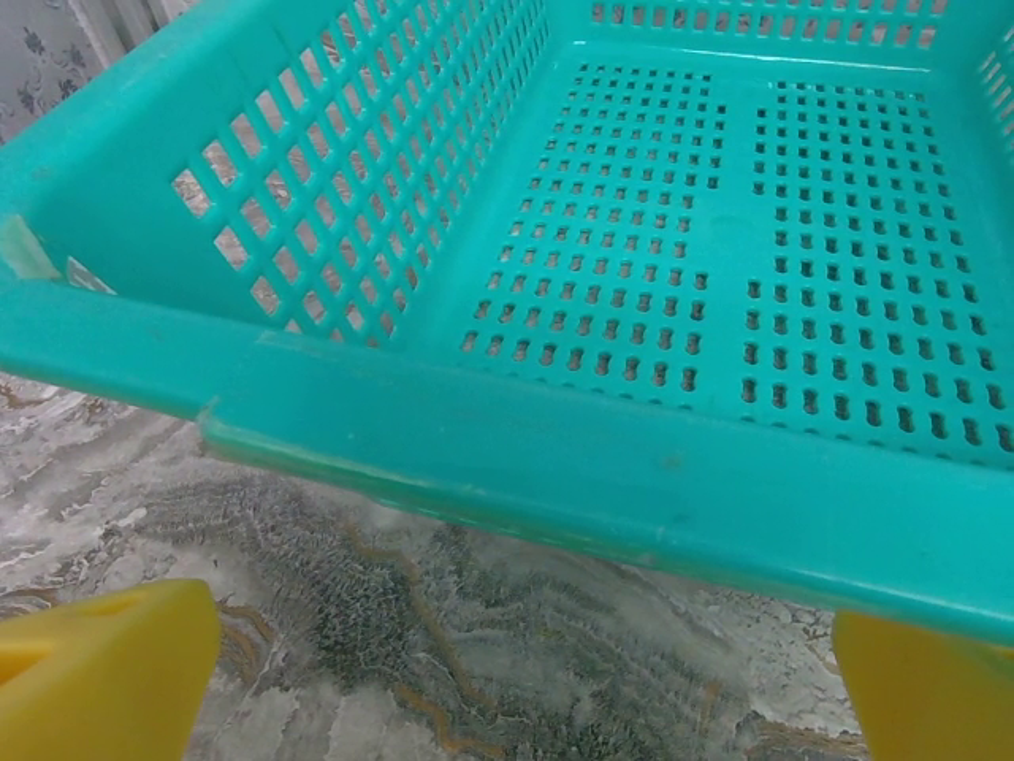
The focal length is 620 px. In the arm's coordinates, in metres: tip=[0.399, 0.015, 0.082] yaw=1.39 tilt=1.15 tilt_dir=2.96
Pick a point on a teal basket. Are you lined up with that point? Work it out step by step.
Teal basket: at (523, 460)
Going straight down, the gripper lands at: (523, 615)
Error right in the image ~ 0.001 m
Error up in the image ~ 0.002 m
Image right, in the arm's axes = (cos(yaw), sin(yaw)) = (cos(1.39), sin(1.39)) = (0.180, 0.984)
Image up, in the arm's axes = (-sin(yaw), cos(yaw)) = (-0.984, 0.180)
Move = error right * image right + error up * image up = 0.001 * (0.180, 0.984) + 0.002 * (-0.984, 0.180) = (-0.002, 0.001) m
New position = tip + move = (0.399, 0.015) + (-0.002, 0.001) = (0.397, 0.016) m
Distance to move = sqrt((-0.002)**2 + 0.001**2) = 0.002 m
Lined up (within 0.02 m)? 0.002 < 0.02, so yes
